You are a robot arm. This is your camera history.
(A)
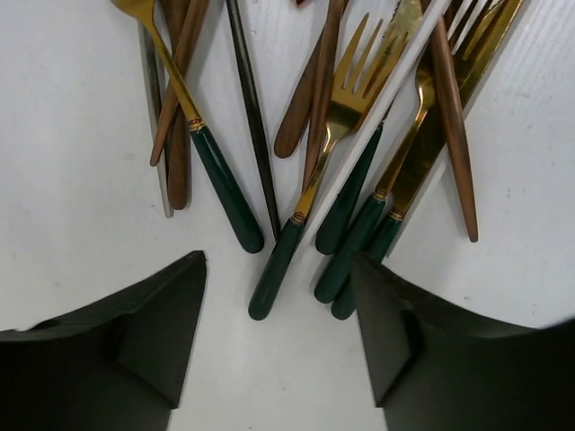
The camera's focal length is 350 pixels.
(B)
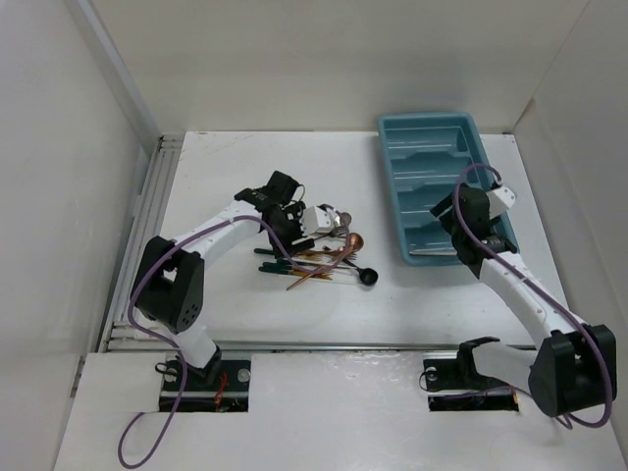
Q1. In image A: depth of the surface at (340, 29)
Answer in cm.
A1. roughly 16.2 cm

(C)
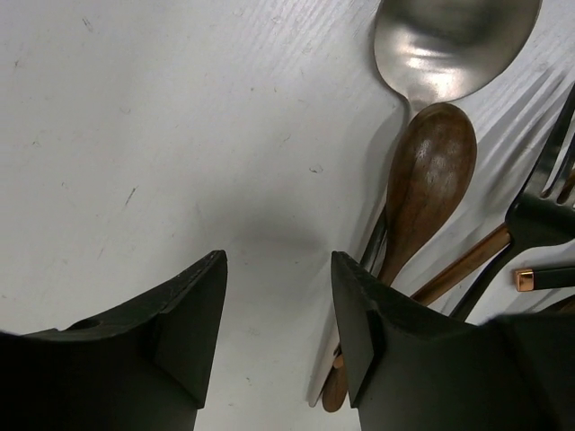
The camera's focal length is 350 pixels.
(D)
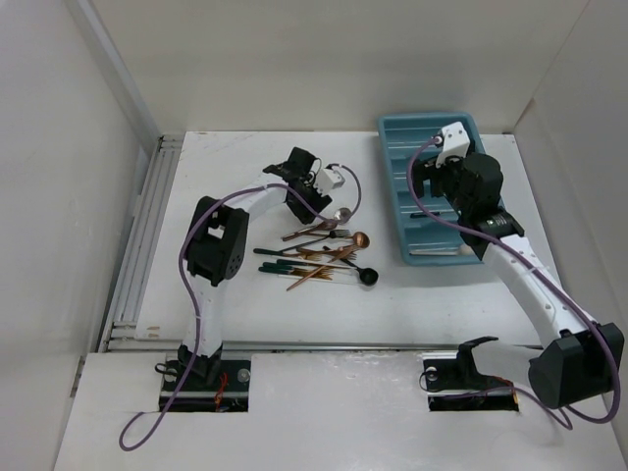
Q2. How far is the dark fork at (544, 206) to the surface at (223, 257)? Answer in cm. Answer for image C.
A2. roughly 12.2 cm

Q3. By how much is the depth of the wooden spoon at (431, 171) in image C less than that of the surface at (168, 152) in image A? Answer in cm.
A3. 7.6 cm

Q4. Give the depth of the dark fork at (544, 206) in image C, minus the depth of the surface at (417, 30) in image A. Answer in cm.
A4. -2.9 cm

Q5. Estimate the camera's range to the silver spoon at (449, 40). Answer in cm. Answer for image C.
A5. roughly 12.0 cm

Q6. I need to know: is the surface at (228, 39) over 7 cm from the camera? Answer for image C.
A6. yes

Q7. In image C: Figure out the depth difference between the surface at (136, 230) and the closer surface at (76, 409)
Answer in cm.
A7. roughly 10.8 cm

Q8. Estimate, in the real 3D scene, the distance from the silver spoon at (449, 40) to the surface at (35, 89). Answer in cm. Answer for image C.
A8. roughly 15.9 cm

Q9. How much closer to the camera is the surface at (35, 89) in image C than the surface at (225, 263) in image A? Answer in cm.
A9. 9.5 cm

